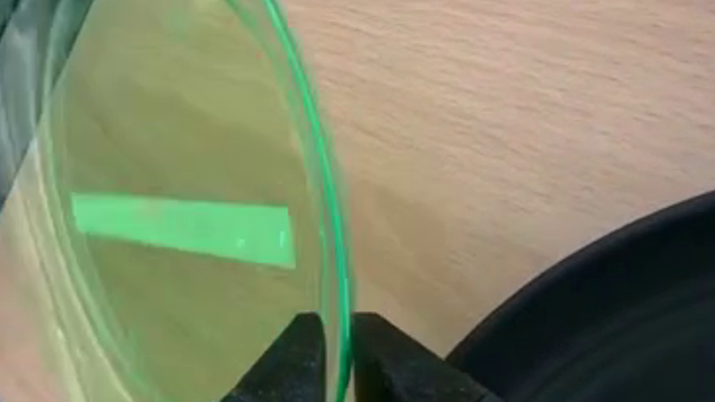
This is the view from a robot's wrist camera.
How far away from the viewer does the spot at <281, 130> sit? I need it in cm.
17.3 cm
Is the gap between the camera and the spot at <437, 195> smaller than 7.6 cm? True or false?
False
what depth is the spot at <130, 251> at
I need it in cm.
18.6 cm
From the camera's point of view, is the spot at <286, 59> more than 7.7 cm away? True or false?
True
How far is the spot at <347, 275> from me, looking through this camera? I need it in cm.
15.6 cm
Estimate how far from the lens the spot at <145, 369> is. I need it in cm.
17.5 cm
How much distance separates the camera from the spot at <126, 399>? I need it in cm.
17.5 cm
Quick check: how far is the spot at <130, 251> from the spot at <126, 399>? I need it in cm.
4.3 cm
